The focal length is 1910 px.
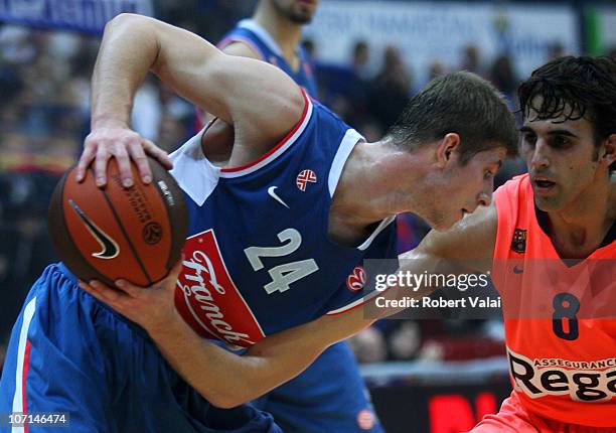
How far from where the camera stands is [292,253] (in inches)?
264

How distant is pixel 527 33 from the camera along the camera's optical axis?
971 inches

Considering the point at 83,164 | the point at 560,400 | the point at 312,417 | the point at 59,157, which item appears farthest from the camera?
the point at 59,157

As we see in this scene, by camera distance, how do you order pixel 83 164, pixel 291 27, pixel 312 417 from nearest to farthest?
pixel 83 164, pixel 312 417, pixel 291 27

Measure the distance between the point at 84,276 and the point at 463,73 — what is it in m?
1.91

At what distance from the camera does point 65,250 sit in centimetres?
573

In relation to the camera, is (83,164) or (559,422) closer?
(83,164)

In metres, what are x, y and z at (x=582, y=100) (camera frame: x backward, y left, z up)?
(-6.91, -0.99, 0.42)

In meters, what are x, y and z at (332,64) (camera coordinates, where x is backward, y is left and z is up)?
(-21.59, -0.28, 1.71)

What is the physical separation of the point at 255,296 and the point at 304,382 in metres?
2.54

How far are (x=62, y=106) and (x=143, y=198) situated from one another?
11.4m

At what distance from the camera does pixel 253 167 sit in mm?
6531

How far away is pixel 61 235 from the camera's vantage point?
570cm

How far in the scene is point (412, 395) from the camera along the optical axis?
12.3 m

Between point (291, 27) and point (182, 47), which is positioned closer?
point (182, 47)

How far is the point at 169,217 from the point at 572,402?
206cm

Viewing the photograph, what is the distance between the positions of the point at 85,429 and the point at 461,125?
5.51ft

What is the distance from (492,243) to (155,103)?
10490mm

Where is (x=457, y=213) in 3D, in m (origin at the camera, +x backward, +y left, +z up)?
(-6.82, -0.53, 0.01)

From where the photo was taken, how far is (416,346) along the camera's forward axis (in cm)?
1653

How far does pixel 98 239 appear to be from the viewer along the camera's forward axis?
18.4 feet

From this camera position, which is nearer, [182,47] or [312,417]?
[182,47]

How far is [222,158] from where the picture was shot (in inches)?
272
